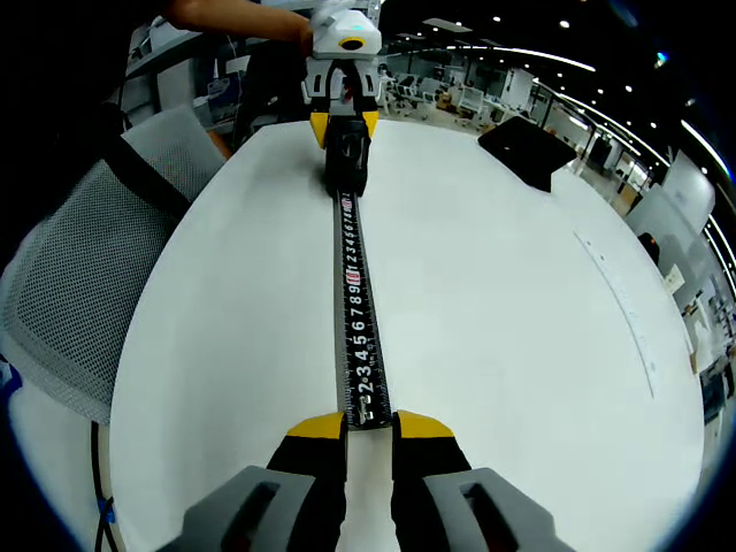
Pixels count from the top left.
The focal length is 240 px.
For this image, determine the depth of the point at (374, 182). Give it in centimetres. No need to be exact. 28
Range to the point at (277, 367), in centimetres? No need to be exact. 14
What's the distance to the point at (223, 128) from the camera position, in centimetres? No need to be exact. 75
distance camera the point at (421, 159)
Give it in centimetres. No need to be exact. 34
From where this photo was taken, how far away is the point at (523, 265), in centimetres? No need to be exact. 22
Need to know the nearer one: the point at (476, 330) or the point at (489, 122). point at (476, 330)
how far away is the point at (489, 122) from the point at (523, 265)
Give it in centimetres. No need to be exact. 451
